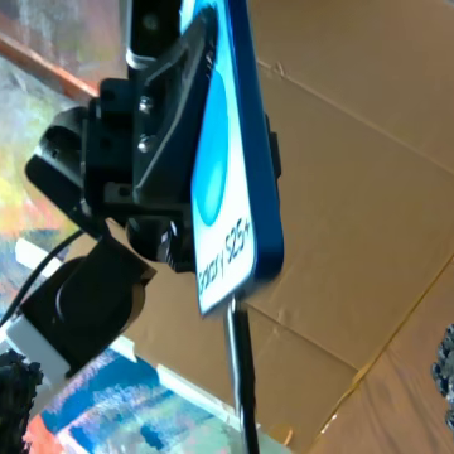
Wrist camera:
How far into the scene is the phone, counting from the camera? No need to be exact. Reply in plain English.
Roughly 4 in from the viewpoint.
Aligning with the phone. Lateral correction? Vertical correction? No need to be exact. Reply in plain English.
The move is 0 in right and 1 in up.
